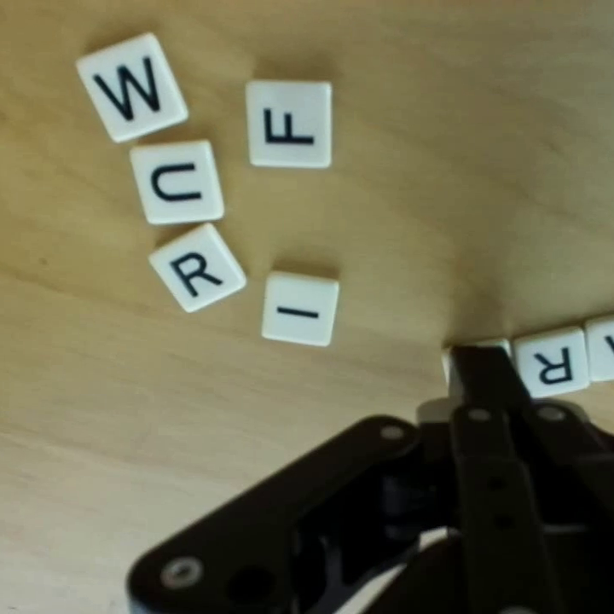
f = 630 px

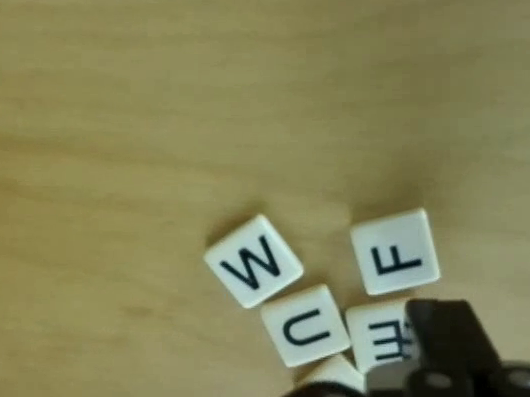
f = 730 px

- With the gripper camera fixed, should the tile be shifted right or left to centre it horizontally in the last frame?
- left
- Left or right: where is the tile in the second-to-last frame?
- left
